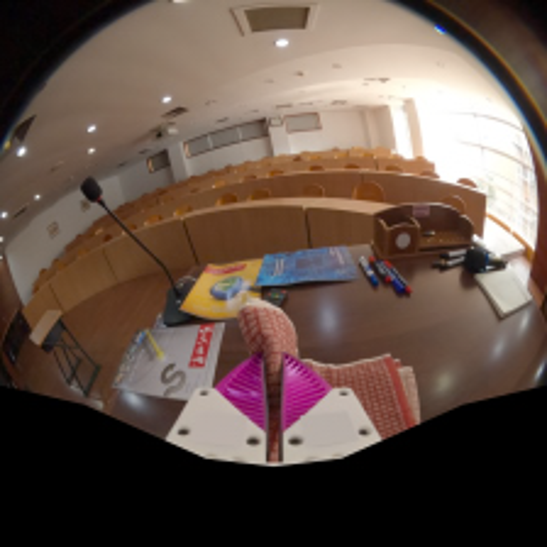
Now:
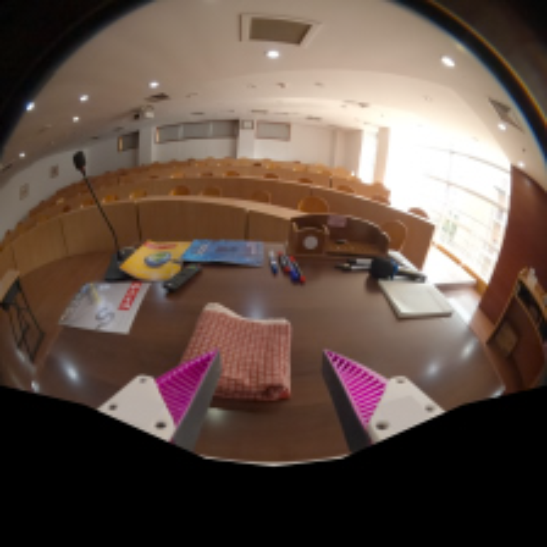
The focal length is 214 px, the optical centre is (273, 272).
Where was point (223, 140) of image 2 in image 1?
[256, 141]
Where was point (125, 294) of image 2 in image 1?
[195, 342]
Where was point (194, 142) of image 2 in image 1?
[227, 149]
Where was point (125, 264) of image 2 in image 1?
[187, 302]
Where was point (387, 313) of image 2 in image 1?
[489, 314]
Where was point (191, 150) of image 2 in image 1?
[226, 157]
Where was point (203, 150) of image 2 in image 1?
[239, 155]
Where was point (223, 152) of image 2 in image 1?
[259, 153]
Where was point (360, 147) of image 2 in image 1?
[392, 123]
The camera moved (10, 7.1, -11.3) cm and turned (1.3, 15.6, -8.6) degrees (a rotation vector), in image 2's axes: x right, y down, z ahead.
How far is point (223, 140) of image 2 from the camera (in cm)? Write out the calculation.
Match in image 1: (256, 141)
Lens distortion: too large to triangulate
Depth by eye ≈ 585.8 cm
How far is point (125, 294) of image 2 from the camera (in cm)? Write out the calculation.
Match in image 1: (195, 342)
Lens distortion: too large to triangulate
Depth by eye ≈ 48.8 cm
